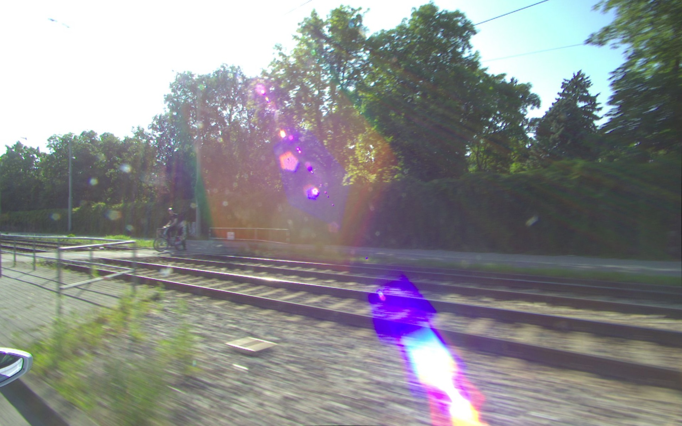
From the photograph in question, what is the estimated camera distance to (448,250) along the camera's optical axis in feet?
48.3

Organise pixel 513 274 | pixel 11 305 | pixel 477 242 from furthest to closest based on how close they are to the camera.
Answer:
pixel 477 242 → pixel 513 274 → pixel 11 305

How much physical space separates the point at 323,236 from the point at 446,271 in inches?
399

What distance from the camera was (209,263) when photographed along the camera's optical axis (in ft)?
40.3

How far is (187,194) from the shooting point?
29.4m

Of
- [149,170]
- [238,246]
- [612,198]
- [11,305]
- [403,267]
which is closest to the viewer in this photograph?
[11,305]

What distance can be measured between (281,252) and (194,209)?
14.4 meters

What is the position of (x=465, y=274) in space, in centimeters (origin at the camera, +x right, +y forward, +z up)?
(334, 937, -141)

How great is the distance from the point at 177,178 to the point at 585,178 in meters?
27.1

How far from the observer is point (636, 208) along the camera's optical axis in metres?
11.4

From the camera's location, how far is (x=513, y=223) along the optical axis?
534 inches

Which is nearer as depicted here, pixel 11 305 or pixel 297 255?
pixel 11 305

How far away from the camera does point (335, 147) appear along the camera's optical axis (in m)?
21.4

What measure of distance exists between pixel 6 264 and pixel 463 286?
14.3 meters

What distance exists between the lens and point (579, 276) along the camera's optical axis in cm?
835

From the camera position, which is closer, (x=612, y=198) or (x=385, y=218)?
(x=612, y=198)

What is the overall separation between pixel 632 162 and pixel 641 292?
876 cm

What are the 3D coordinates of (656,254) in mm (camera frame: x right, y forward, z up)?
(10031, 11111, -1077)

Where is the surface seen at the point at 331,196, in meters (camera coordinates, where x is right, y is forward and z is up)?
(-0.52, 18.59, 1.17)

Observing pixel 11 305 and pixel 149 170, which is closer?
pixel 11 305

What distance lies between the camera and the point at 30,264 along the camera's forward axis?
1151cm

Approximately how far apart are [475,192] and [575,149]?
26972 millimetres

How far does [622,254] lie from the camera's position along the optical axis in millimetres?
11624
